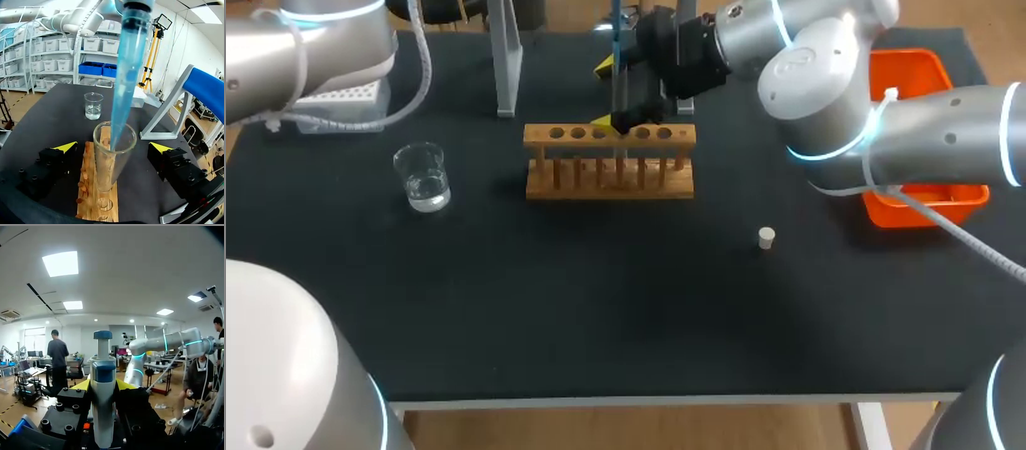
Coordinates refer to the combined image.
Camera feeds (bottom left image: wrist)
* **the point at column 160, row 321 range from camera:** 5.32m
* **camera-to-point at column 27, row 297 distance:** 1.74m
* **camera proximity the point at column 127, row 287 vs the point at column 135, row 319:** The point at column 127, row 287
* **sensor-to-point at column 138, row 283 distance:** 2.04m
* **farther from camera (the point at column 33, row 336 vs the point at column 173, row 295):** The point at column 33, row 336
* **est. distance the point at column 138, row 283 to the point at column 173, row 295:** 1.32m
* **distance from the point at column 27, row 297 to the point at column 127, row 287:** 2.66m
